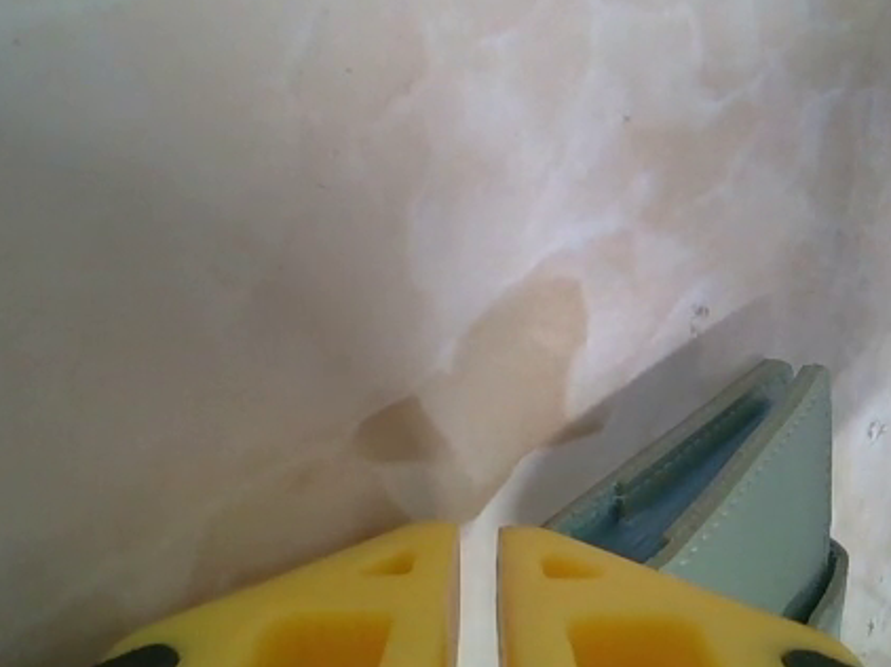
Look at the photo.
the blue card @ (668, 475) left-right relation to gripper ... right
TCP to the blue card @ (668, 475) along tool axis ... 3.2 cm
